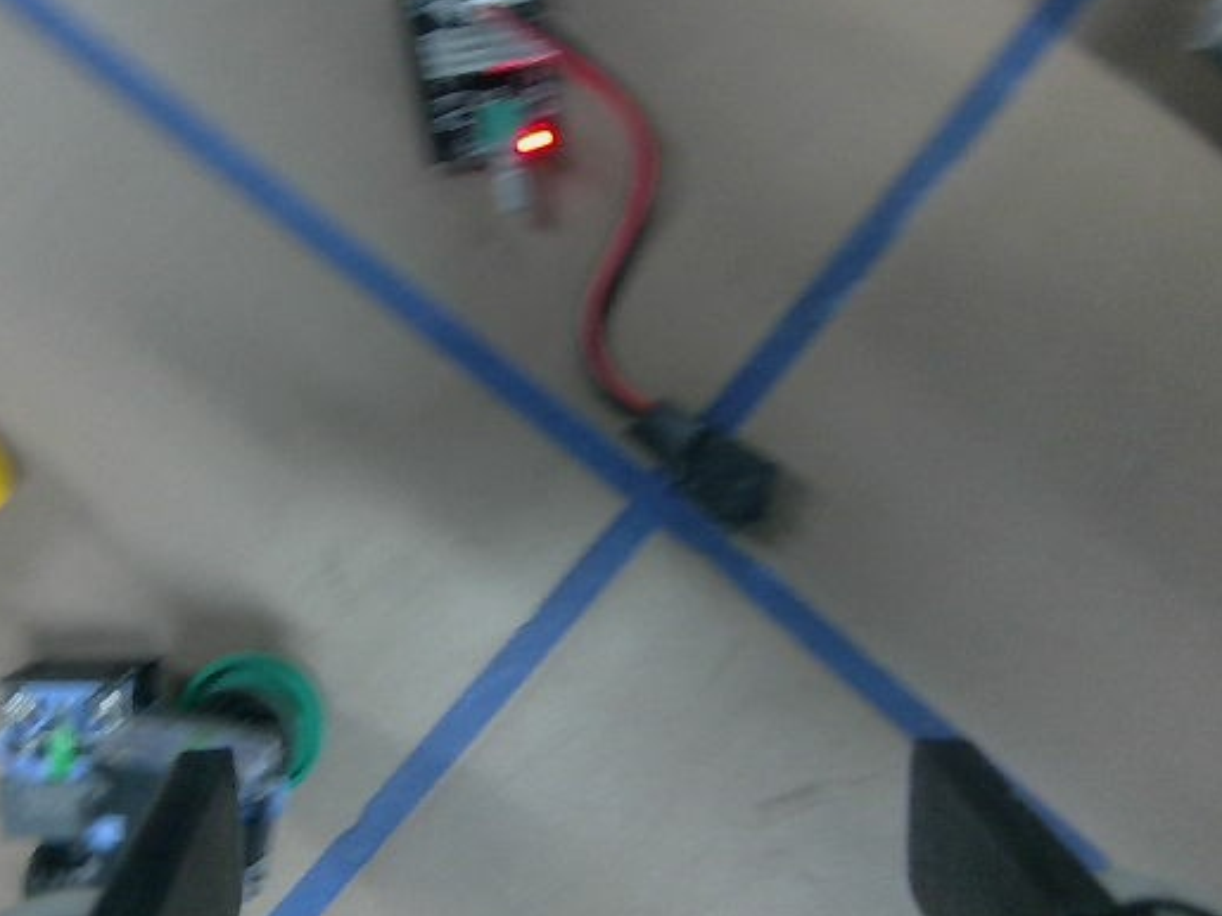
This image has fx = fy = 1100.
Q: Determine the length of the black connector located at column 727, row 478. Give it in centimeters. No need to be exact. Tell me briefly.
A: Around 4 cm long.
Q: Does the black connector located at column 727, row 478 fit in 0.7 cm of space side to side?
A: No.
